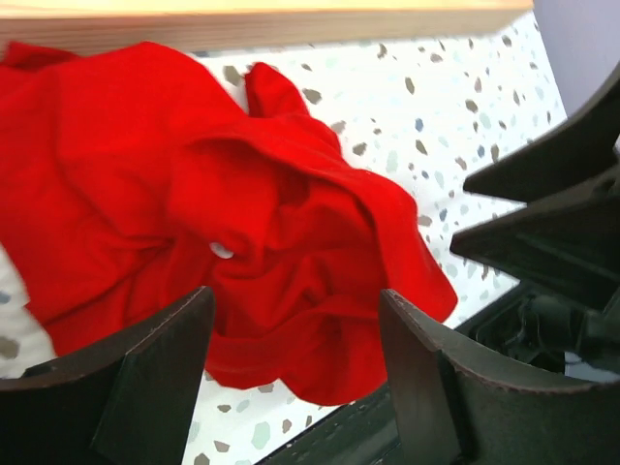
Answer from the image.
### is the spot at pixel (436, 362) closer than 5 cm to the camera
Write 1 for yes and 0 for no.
0

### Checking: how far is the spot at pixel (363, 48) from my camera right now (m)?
0.396 m.

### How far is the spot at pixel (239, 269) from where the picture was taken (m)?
0.225 m.

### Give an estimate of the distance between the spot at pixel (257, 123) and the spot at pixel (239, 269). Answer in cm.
9.3 cm.

